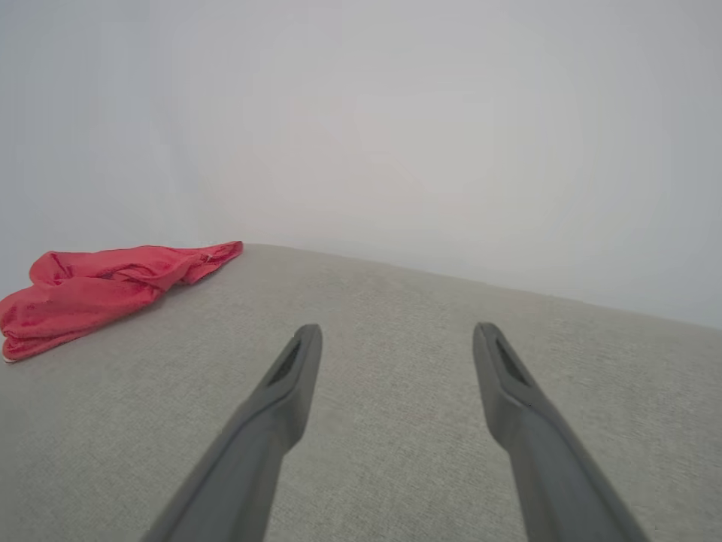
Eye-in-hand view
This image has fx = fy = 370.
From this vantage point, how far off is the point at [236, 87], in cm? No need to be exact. The depth is 78 centimetres.
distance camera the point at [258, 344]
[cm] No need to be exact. Approximately 39 centimetres.
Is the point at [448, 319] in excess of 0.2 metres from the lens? Yes.
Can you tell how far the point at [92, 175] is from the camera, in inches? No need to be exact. 38 inches or so.
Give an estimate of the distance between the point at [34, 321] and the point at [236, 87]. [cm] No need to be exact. They're about 55 centimetres apart.
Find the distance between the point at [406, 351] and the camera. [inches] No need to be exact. It's roughly 13 inches from the lens.
